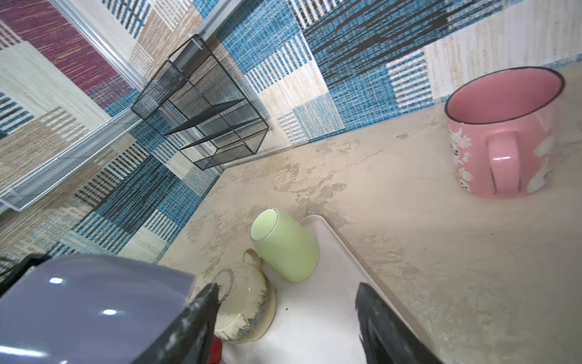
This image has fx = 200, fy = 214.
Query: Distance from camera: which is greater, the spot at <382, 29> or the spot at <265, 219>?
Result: The spot at <382, 29>.
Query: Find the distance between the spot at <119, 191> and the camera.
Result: 704 mm.
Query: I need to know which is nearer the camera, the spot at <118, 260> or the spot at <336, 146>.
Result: The spot at <118, 260>.
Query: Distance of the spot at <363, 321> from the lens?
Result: 87 mm.
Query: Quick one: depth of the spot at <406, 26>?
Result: 392 mm.
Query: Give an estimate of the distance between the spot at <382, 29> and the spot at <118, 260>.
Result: 526 mm.
